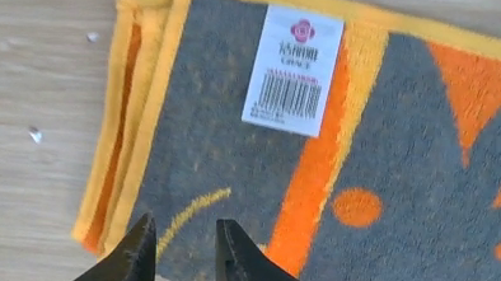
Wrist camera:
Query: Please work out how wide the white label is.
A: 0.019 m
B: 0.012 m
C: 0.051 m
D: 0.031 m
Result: D
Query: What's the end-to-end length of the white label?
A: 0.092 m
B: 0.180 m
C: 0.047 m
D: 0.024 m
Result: C
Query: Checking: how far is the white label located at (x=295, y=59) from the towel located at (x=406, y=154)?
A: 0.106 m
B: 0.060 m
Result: B
